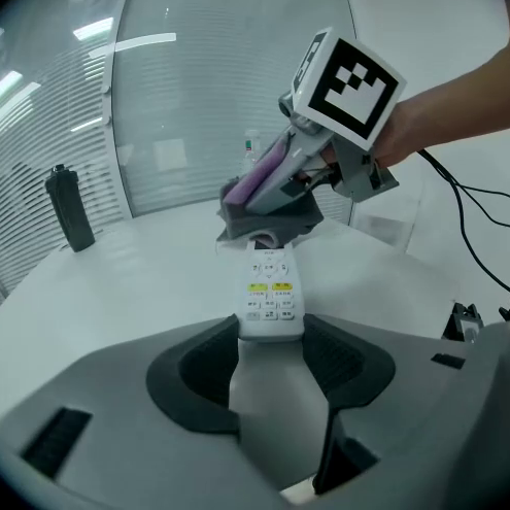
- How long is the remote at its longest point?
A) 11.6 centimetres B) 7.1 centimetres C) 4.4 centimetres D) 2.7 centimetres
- B
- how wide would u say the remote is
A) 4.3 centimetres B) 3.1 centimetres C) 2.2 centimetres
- A
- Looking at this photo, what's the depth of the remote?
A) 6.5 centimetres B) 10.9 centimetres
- B
